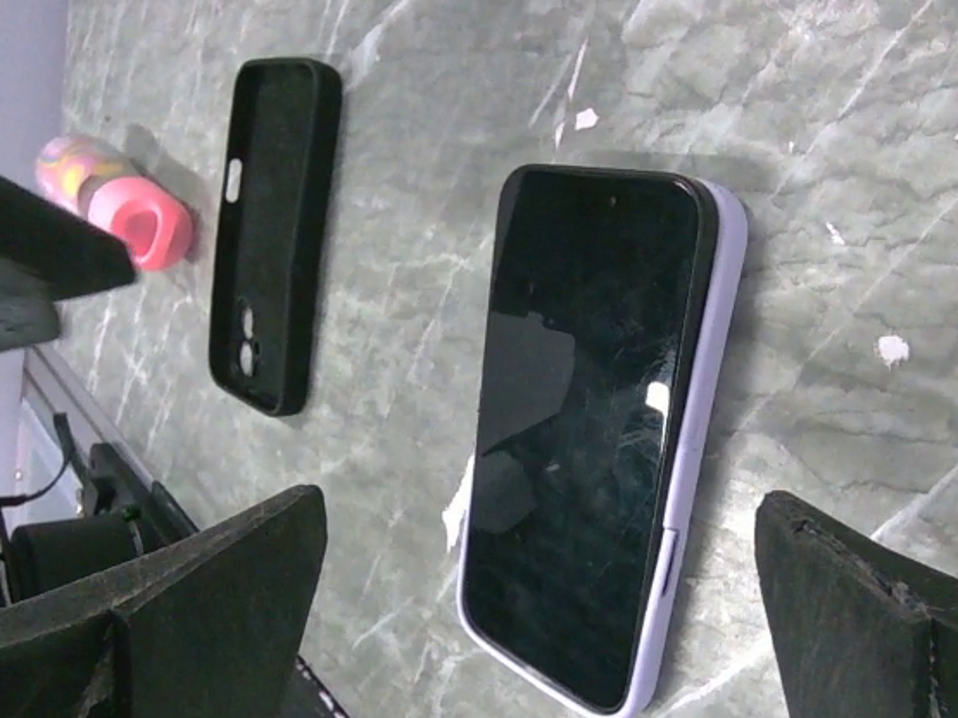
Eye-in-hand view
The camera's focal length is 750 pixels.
The black case near (x=289, y=87) needs to end up where the phone near (x=618, y=240) is; how far left/right, up/down and forward/back should it go by the camera's axes?
[1] 13 centimeters to the left / 10 centimeters down / 13 centimeters back
[2] 13 centimeters to the right / 10 centimeters down / 13 centimeters back
[3] 13 centimeters to the right / 10 centimeters up / 13 centimeters back
[4] 13 centimeters to the left / 10 centimeters up / 13 centimeters back
2
Against the black case near (x=289, y=87), is the lilac case near (x=731, y=249) down or up in the picture?
[1] down
[2] up
1
To get the black case near (x=289, y=87) over to the lilac case near (x=731, y=249), would it have to go right or left in the image?
[1] left
[2] right
2
If a person carried the lilac case near (x=731, y=249) to the black case near (x=289, y=87), would they be moving it farther from the camera or closer to the camera?
[1] closer
[2] farther
2
